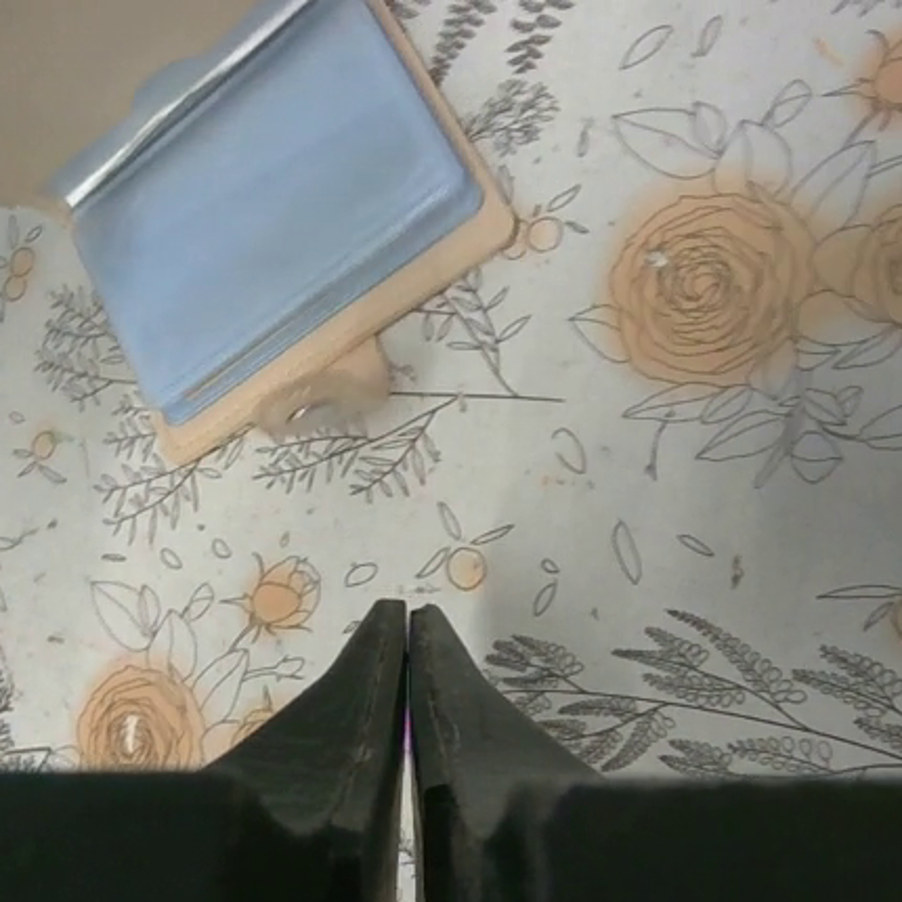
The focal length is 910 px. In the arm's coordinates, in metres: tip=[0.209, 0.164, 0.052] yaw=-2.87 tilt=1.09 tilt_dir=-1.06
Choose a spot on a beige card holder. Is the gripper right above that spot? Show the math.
Beige card holder: at (15, 82)
Spot straight below the gripper: (507, 634)
Gap right in the image ≈ -0.081 m
Gap up in the image ≈ 0.113 m
Image right, in the arm's axes = (cos(yaw), sin(yaw)) = (cos(-2.87), sin(-2.87)) = (-0.963, -0.268)
Image up, in the arm's axes = (-sin(yaw), cos(yaw)) = (0.268, -0.963)
Move = gap right × image right + gap up × image up = -0.081 × (-0.963, -0.268) + 0.113 × (0.268, -0.963) = (0.108, -0.087) m
New position = tip + move = (0.209, 0.164) + (0.108, -0.087) = (0.317, 0.077) m
Distance to move = √(0.108² + (-0.087)²) = 0.139 m
Lined up (within 0.02 m)? 0.139 ≥ 0.02, so no
